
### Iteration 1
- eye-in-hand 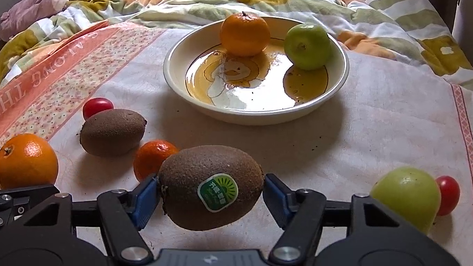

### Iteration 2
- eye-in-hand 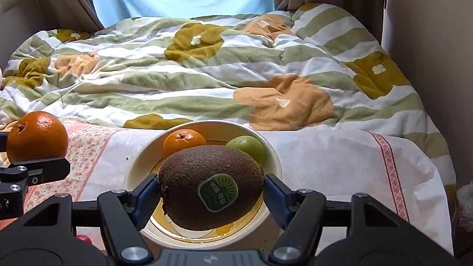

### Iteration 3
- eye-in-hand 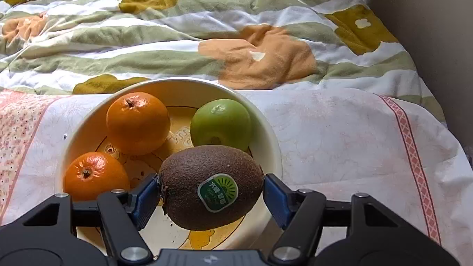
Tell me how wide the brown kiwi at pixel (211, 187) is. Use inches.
~2 inches
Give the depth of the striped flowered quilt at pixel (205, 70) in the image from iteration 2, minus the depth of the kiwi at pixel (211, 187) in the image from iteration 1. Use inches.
30 inches
